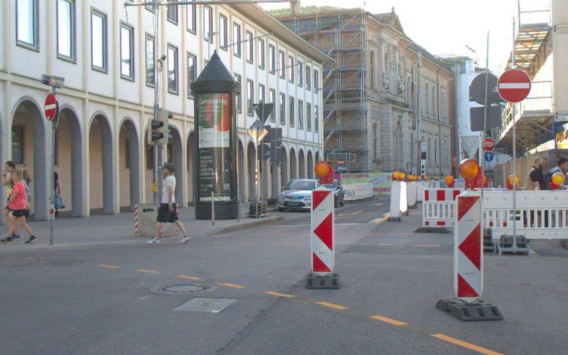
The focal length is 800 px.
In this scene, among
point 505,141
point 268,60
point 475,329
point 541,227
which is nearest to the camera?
point 475,329

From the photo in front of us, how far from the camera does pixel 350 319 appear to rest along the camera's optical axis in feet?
26.4

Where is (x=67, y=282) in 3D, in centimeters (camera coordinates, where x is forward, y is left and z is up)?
(1072, 287, -132)

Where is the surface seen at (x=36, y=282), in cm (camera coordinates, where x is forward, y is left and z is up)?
(1080, 331, -133)

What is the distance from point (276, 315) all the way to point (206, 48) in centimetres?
3557

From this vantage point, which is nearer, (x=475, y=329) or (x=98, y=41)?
(x=475, y=329)

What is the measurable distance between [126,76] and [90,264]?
69.3ft

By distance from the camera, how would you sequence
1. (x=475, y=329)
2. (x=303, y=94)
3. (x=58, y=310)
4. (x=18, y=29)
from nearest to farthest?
(x=475, y=329) → (x=58, y=310) → (x=18, y=29) → (x=303, y=94)

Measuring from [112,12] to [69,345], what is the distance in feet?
85.6

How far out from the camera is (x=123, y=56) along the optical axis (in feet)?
106

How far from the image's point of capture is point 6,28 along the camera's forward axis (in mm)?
23812

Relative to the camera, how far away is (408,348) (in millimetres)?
7224

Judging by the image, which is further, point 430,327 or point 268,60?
point 268,60

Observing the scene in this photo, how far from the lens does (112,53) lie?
3136 centimetres

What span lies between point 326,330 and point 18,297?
13.2 ft

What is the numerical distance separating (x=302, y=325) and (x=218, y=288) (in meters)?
2.76

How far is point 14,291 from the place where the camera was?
990 cm

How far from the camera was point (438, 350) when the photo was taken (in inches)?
264

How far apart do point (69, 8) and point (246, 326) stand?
2300 centimetres

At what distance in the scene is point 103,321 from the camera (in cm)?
810

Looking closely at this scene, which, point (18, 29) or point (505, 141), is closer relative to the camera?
point (18, 29)

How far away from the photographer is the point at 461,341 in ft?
23.1

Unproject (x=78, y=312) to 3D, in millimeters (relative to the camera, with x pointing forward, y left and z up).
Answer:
(8495, 2162, -1350)
